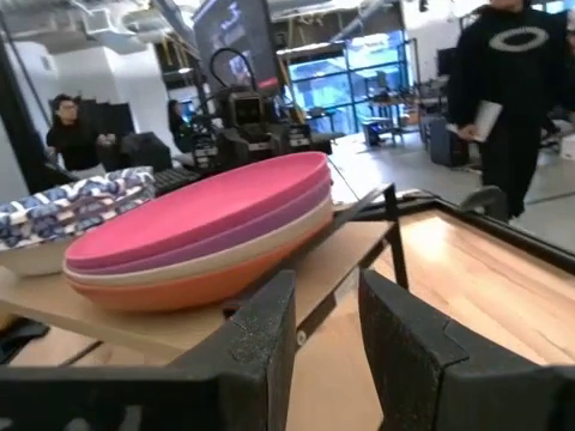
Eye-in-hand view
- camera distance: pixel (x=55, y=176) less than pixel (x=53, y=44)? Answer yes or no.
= yes
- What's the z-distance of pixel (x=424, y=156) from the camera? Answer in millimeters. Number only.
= 5143
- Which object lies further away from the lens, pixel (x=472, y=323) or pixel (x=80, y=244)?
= pixel (x=472, y=323)
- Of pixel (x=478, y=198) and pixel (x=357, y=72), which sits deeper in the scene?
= pixel (x=357, y=72)
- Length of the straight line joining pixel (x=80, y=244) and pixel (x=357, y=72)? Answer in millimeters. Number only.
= 5467
